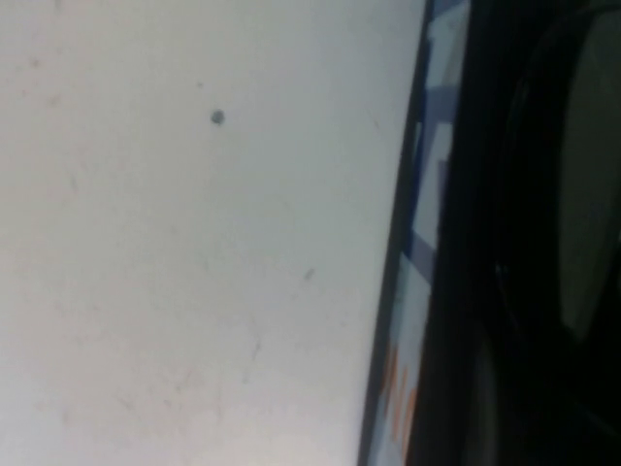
| depth reading for point [315, 370] | 14.3 centimetres |
| depth reading for point [366, 159] | 13.3 centimetres |
| range to point [271, 410] | 14.5 centimetres |
| dist point [366, 159] to point [315, 370] | 5.2 centimetres |
| point [308, 413] range from camera | 14.5 centimetres |
